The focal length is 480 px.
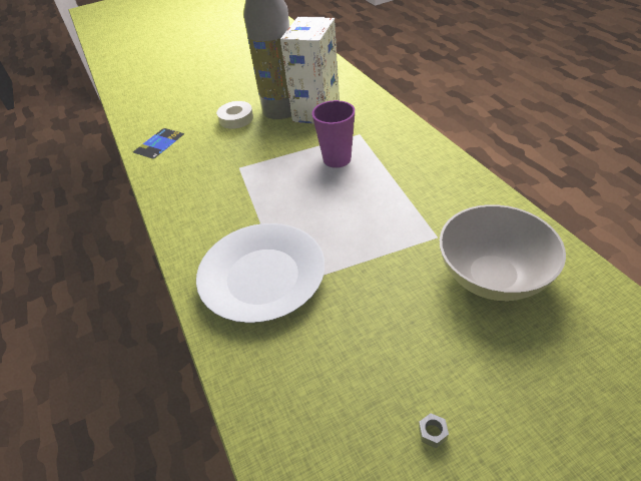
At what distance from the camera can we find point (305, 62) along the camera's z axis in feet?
2.656

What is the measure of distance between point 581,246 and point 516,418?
0.885ft

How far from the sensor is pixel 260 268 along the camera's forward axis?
0.650 metres

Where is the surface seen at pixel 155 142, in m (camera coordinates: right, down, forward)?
(-0.306, -0.181, 0.895)

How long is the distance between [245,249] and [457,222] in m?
0.287

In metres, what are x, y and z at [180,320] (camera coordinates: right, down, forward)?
(-0.176, 0.100, 0.607)

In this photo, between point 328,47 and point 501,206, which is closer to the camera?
point 501,206

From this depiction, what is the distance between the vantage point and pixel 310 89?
844 millimetres

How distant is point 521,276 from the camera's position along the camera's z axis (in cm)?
60.2

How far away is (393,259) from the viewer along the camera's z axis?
64.7cm

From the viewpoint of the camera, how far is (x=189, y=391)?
130.4cm

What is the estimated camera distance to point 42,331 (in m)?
1.490

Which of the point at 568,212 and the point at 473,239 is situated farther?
the point at 568,212

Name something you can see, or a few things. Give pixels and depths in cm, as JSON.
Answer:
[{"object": "bowl", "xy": [501, 252], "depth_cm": 63.1}, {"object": "box", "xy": [310, 65], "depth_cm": 81.1}, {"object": "nut", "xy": [435, 422], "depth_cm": 48.1}]

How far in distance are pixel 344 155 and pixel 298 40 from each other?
0.203m

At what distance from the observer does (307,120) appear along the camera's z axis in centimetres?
89.2

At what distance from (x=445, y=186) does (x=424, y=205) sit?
0.055 metres

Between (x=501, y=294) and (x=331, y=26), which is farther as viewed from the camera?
(x=331, y=26)
